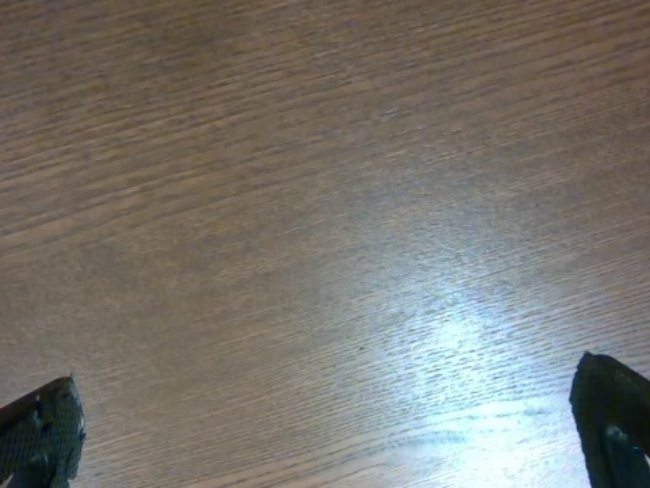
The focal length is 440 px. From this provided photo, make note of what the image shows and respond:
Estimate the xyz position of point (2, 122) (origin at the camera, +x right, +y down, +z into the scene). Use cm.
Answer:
(-12.6, -4.8, 16.2)

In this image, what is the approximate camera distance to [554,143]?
8.15 inches

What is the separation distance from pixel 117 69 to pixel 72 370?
13.7 cm

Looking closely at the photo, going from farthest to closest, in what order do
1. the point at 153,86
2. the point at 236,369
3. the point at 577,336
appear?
1. the point at 577,336
2. the point at 236,369
3. the point at 153,86

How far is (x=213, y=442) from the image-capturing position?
0.222m

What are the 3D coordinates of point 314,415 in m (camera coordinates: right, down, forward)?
(-0.006, 0.089, 0.228)

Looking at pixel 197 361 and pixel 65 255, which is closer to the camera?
pixel 65 255

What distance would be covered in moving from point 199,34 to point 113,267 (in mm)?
104

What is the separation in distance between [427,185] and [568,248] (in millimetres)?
83

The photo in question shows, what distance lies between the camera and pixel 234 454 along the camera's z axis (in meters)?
0.227

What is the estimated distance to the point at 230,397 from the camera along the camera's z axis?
0.216 m

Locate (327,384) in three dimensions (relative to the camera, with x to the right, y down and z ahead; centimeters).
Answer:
(0.1, 7.1, 22.4)

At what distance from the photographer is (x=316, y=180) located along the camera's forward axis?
0.192m

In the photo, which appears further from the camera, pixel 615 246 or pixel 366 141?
pixel 615 246

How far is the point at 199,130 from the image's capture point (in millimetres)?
177

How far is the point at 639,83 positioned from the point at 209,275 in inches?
8.36

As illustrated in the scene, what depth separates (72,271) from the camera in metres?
0.184

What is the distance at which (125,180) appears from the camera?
0.580 feet

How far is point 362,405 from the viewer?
23.2cm

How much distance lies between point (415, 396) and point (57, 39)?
0.755ft

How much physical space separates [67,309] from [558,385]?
0.841ft

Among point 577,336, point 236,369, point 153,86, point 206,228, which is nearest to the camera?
point 153,86

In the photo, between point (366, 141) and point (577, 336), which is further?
point (577, 336)
